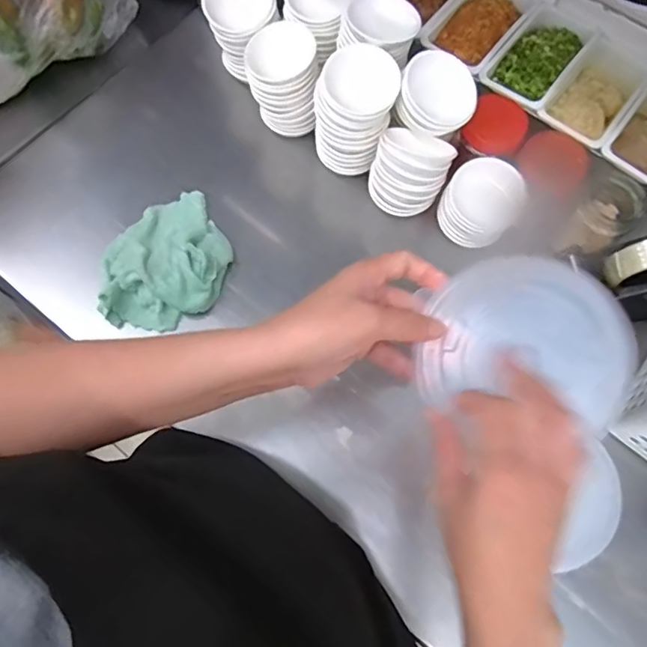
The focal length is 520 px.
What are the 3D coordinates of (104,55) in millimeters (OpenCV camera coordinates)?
(-278, -340, 663)

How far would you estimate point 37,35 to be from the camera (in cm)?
56.8

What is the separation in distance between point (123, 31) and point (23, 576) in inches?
27.39

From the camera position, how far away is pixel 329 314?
314mm

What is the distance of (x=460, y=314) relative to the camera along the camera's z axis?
34.4 cm

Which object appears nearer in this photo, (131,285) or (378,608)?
(378,608)

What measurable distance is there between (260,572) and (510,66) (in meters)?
0.548

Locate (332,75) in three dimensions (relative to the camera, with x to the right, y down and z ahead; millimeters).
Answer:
(9, -236, 496)

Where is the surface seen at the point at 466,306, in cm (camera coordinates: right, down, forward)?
(9.5, -1.1, 34.6)

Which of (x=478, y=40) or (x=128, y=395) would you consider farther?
(x=478, y=40)

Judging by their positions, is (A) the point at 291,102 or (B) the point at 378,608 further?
(A) the point at 291,102

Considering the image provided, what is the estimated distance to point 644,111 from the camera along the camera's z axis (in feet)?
1.915

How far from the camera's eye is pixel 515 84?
0.558 meters

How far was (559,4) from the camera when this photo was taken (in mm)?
582

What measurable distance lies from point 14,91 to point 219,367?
517mm

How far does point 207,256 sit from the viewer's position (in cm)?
52.9

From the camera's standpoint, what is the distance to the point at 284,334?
31.4cm

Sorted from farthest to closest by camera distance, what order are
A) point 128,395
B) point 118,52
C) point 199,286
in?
point 118,52, point 199,286, point 128,395

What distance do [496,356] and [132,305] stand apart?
14.25 inches

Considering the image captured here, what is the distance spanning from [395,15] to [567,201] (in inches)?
9.99

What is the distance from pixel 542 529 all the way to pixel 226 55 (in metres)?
0.588

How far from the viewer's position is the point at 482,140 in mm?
551

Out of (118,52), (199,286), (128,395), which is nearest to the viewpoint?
(128,395)
